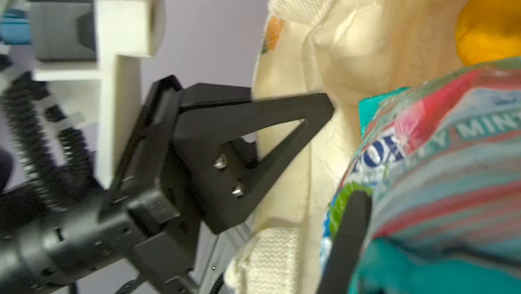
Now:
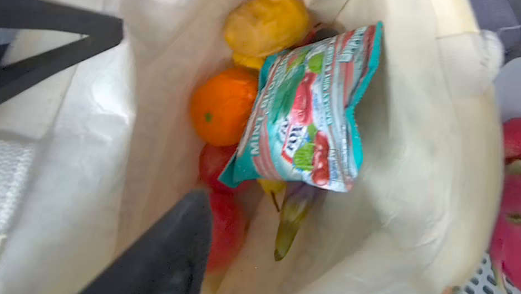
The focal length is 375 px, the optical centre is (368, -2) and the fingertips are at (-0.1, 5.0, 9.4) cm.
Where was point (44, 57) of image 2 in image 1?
[281, 147]
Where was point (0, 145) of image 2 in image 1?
[274, 233]
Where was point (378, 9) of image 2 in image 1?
out of view
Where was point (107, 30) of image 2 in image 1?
[317, 108]
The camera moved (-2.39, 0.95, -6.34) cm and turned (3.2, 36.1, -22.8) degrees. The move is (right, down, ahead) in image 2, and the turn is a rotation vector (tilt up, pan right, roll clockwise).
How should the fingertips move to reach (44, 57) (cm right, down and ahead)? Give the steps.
Same point in image 1: (281, 147)
Lens distortion: small
Without the rotation = (281, 147) rotated by (-3.2, -36.1, 22.8) degrees = (-179, 127)
Parallax in x = -179 - 44 = -223 px
Pixels from centre = -179 - 368 = -547 px
Depth = (focal length × move right - pixels from centre × move ahead) / parallax = (375 × (-2.39) - (-547) × (-6.34)) / (-223) = (-896.25 - 3467.98) / (-223) = -4364.23 / (-223) = 19.6 cm
Right of the camera ≈ -17.0 cm
Down from the camera ≈ 2.9 cm
From the fingertips = (right, down, depth) - fingertips = (-17.0, 2.9, 19.6) - (-0.1, 5.0, 9.4) = (-16.9, -2.1, 10.2) cm
Between the fingers? no
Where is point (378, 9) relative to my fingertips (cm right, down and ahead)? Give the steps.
Same point in image 1: out of view, so can't triangulate
Depth by eye ≈ 30.8 cm
Right of the camera = (x - centre x) × depth / focal length = (378 - 368) × 30.8 / 375 = 0.8 cm
Down from the camera = (y - centre y) × depth / focal length = (9 - (-2)) × 30.8 / 375 = 0.9 cm
From the fingertips = (right, down, depth) - fingertips = (0.8, 0.9, 30.8) - (-0.1, 5.0, 9.4) = (0.9, -4.1, 21.4) cm
Between the fingers? no
